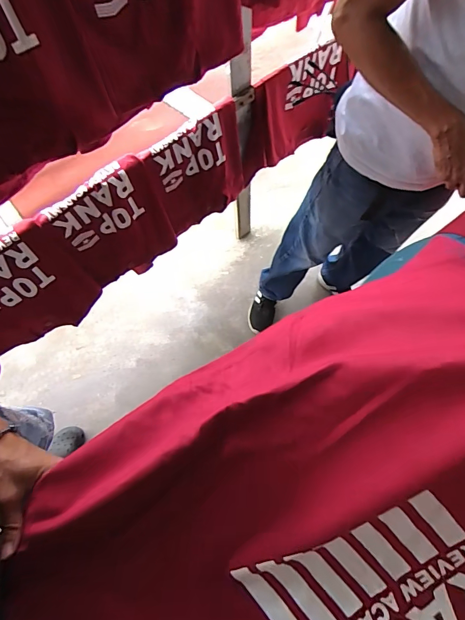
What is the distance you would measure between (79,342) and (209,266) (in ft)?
2.043

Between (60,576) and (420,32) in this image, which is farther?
(420,32)

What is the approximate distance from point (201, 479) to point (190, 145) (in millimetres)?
920

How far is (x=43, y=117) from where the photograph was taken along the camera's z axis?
2.186 feet

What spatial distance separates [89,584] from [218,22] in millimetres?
1016

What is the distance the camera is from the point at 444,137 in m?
0.618

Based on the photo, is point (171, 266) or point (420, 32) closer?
point (420, 32)

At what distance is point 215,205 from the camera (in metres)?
1.231

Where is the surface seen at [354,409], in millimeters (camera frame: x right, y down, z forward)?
(117, 95, 352)

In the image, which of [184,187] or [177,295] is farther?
[177,295]

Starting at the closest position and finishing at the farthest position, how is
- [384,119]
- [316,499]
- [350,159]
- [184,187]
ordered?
[316,499] → [384,119] → [350,159] → [184,187]

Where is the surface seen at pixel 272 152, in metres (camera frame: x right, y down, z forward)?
(0.138, -0.549, 1.278)

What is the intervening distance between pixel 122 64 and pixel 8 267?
0.532 metres

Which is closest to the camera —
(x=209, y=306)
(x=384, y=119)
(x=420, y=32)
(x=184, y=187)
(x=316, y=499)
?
(x=316, y=499)

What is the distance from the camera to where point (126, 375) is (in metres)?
1.442

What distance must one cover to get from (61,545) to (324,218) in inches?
34.66

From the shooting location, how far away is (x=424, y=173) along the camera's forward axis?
780 millimetres

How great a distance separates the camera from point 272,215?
2.128 metres

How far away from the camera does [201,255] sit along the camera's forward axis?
5.335ft

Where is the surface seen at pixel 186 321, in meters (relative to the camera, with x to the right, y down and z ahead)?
(-0.190, 0.050, 1.519)

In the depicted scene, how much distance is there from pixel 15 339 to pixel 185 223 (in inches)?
24.76

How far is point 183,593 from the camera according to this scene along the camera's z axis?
1.291ft

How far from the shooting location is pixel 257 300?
59.93 inches
